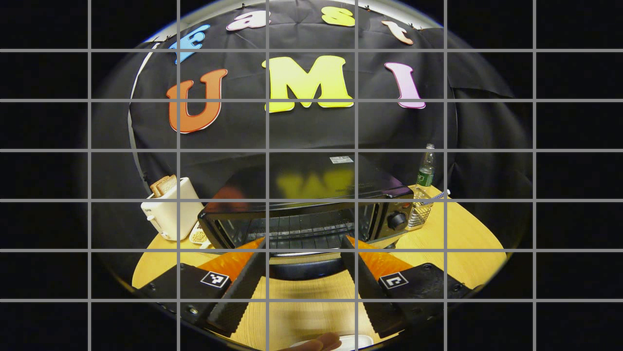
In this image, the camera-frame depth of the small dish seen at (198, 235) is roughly thirty-five centimetres.
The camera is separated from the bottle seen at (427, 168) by forty-five centimetres.
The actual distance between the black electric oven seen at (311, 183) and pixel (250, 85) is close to fifty-four centimetres.
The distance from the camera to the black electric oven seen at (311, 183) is twenty-six centimetres.
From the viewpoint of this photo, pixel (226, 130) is fifty-three centimetres away.
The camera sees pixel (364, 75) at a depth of fifty-two centimetres.
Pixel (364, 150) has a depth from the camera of sixty-three centimetres.
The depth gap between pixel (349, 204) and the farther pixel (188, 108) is twenty-five centimetres.
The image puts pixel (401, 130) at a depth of sixty-two centimetres.
